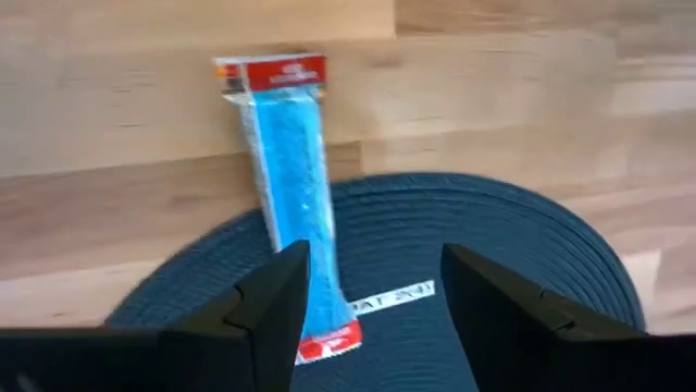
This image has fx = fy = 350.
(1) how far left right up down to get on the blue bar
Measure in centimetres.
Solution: left 3.4 centimeters, up 1.2 centimeters
